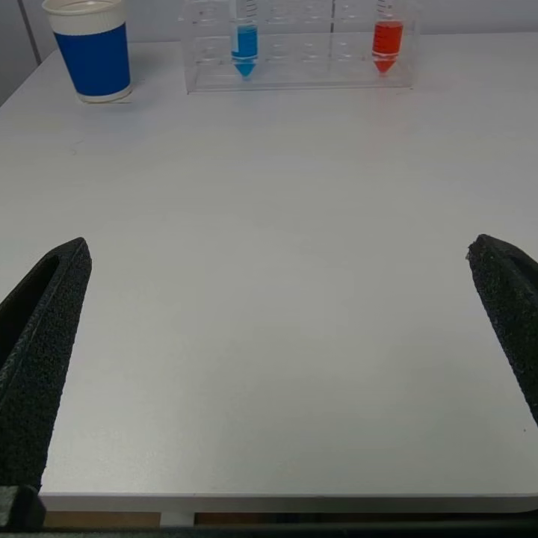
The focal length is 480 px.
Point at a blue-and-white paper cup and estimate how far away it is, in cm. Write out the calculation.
Pixel: (81, 36)
Edges: (61, 52), (127, 46)
Span in pixels = √((127 - 61)² + (52 - 46)²) = 66 px
Real span ≈ 6.4 cm
Depth = focal length × real span / span in pixels = 480 × 6.4 / 66 = 46.5 cm
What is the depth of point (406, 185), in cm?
36.7
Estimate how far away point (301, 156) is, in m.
0.41
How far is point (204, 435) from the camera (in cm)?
22.6
